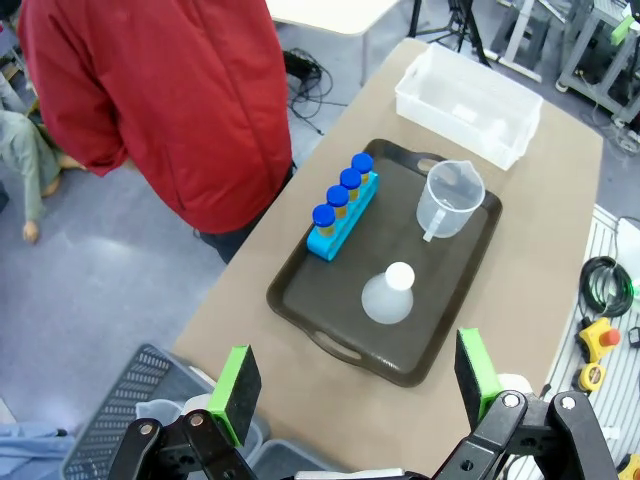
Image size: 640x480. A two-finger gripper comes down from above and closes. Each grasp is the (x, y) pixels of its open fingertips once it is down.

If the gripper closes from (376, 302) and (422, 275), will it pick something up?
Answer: Yes

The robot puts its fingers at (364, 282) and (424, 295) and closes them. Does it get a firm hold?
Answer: Yes

